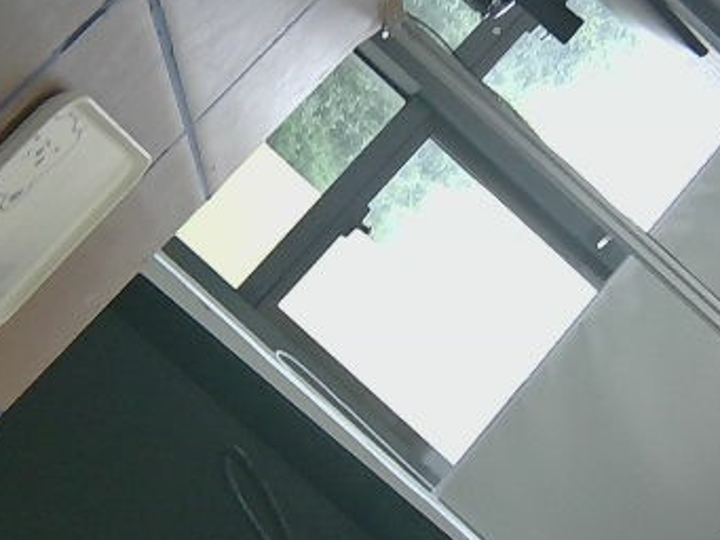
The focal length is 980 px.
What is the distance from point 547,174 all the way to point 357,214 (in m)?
1.488

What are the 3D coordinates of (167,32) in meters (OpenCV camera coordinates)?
(-0.145, -0.180, 0.750)

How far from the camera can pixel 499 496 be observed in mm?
2554

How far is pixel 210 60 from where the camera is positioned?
2.968 ft

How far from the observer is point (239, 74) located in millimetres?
1036

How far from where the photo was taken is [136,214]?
1.126 m

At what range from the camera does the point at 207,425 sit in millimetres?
2107

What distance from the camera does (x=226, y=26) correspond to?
0.868 metres

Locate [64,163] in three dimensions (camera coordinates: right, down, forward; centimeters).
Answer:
(-23.0, -8.4, 77.9)

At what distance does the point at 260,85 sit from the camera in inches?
45.49

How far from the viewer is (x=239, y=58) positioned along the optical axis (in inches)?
38.70

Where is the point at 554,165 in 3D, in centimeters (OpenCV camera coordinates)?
(29.1, -15.6, 145.3)

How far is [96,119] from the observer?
0.746 metres

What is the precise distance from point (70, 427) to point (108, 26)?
1556 millimetres
